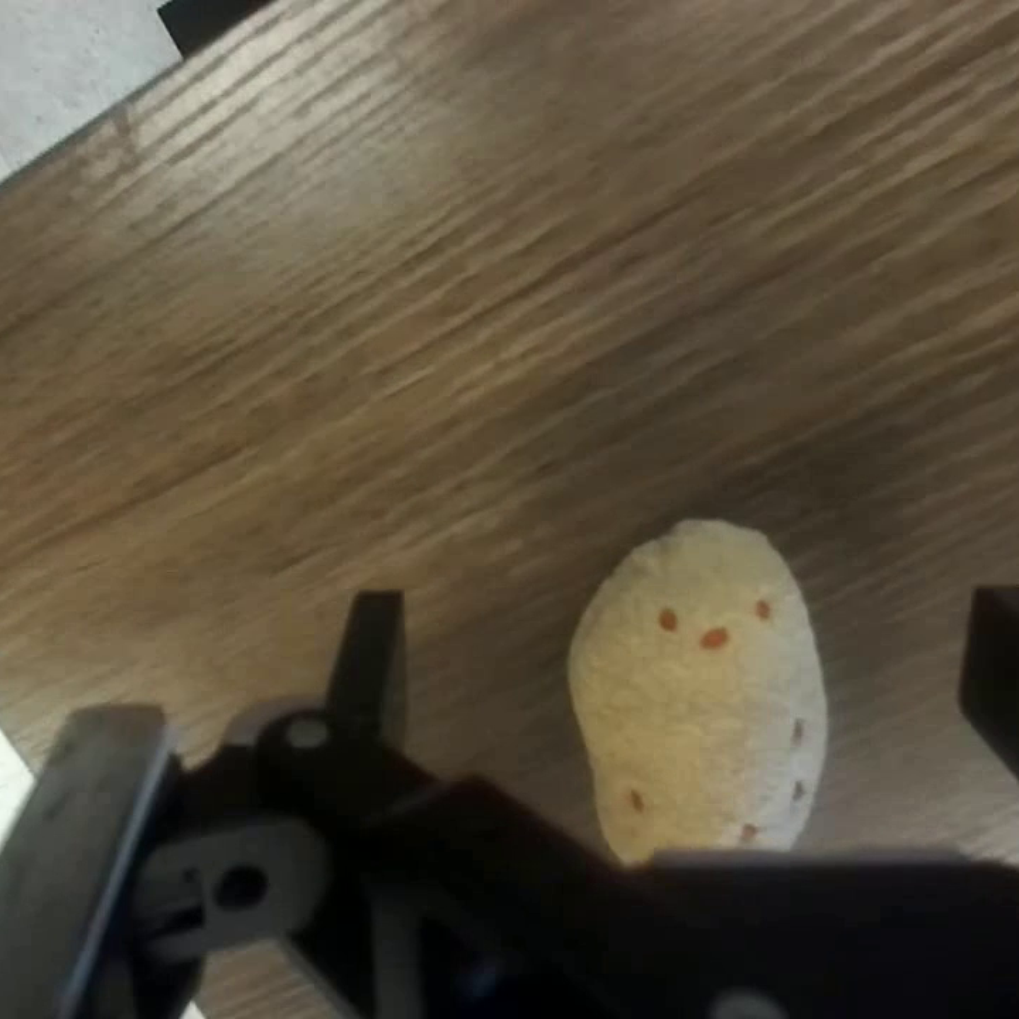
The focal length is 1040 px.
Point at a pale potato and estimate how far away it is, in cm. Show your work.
Pixel: (699, 708)
Opposite edges: (571, 698), (823, 678)
Size in pixels = √((823 - 571)² + (698 - 678)²) = 253 px
Actual size ≈ 4.1 cm
Distance = focal length × actual size / size in pixels = 1040 × 4.1 / 253 = 16.9 cm
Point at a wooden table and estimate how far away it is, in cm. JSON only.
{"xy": [180, 466], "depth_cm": 19.2}
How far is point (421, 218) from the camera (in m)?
0.18
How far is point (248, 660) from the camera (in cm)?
20.1
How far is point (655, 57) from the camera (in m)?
0.17
